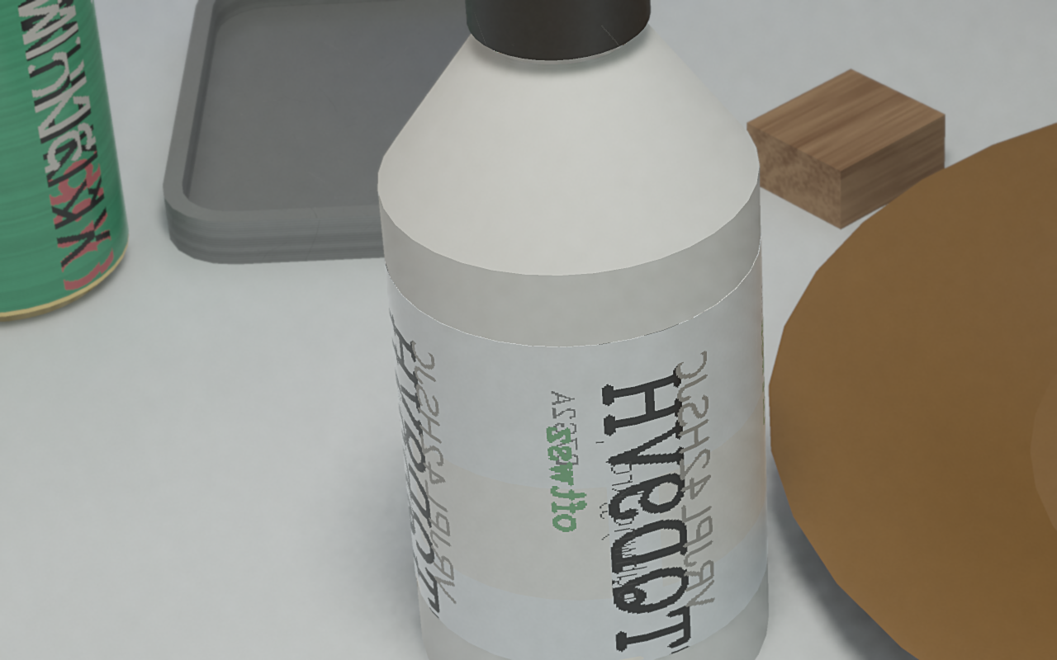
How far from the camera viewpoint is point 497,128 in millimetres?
521

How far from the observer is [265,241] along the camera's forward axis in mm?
701

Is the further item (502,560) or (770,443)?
(770,443)

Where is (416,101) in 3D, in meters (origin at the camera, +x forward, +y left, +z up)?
(0.752, 0.026, 0.053)

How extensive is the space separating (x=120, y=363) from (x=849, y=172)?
0.160 meters

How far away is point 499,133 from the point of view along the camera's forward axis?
52.1cm

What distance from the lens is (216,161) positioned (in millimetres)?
735

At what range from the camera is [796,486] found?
60.0 centimetres

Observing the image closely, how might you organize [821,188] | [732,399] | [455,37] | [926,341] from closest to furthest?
[732,399]
[926,341]
[821,188]
[455,37]

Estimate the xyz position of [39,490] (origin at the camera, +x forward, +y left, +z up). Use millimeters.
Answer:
(642, 96, -32)

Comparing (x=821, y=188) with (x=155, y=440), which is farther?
(x=821, y=188)

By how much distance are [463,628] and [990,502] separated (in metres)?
0.106

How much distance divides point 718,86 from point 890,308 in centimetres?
11.9

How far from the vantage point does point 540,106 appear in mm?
519

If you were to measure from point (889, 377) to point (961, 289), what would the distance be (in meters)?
0.035

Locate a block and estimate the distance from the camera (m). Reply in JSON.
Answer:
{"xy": [847, 147], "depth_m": 0.701}

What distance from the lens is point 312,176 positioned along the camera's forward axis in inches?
28.63

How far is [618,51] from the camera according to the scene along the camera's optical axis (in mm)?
521
